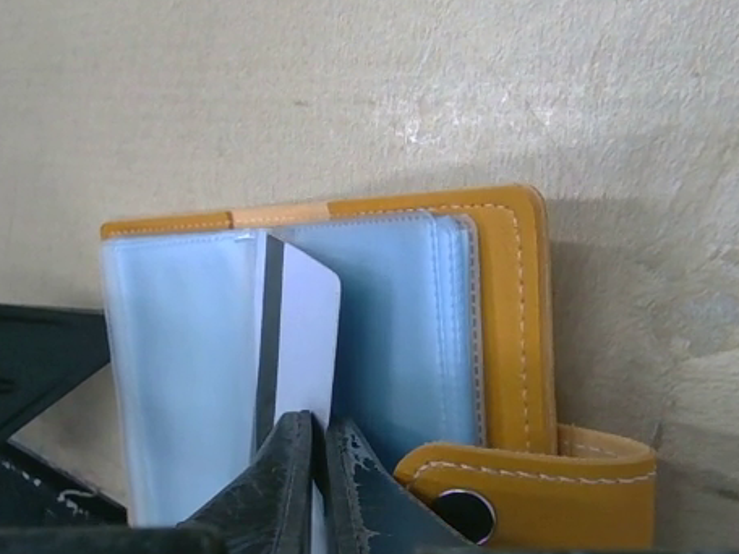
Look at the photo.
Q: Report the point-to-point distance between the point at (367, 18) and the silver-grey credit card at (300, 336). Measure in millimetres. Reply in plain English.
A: I get 72 mm.
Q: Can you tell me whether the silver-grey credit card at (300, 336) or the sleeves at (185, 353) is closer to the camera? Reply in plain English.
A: The silver-grey credit card is closer to the camera.
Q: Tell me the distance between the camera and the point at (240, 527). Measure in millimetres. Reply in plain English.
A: It's 81 mm away.
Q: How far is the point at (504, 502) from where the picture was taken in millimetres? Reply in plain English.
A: About 105 mm.
